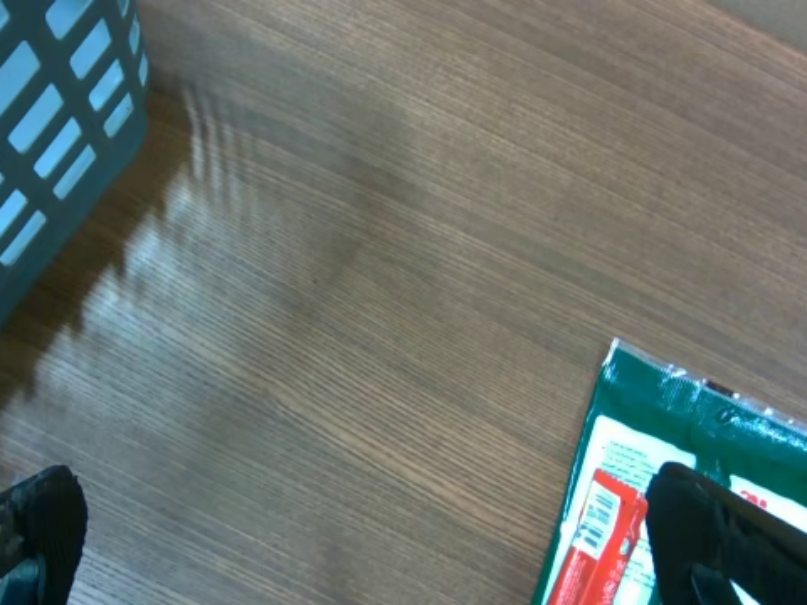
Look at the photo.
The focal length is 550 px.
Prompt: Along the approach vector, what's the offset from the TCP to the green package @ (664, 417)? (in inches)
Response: 6.6

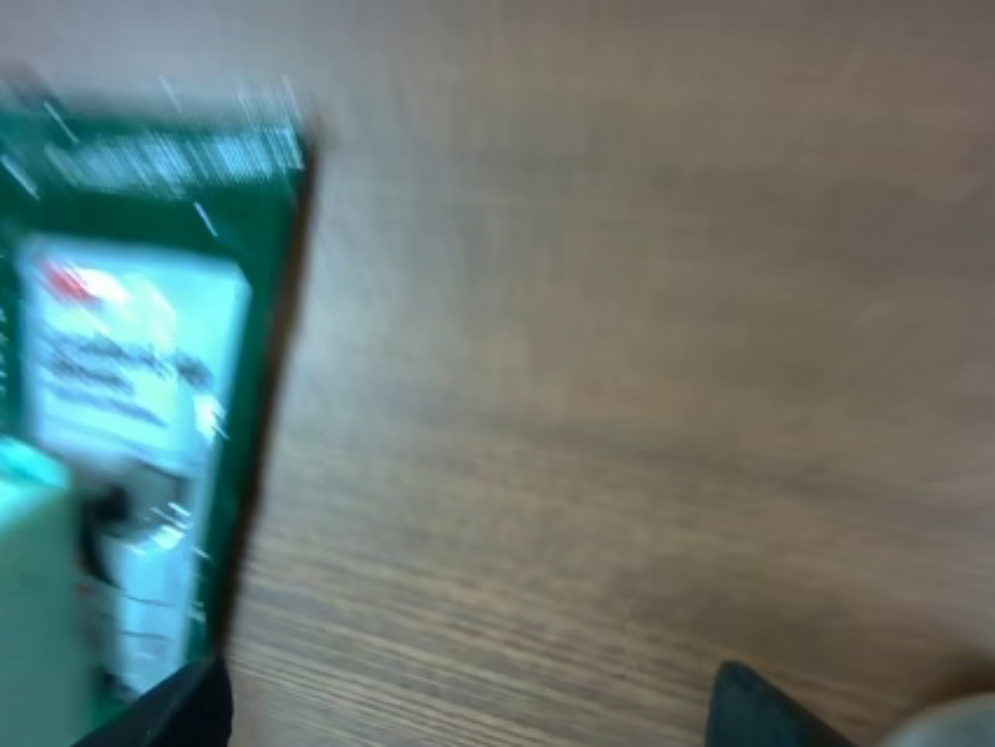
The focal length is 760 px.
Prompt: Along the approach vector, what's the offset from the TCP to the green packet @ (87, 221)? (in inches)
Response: 5.2

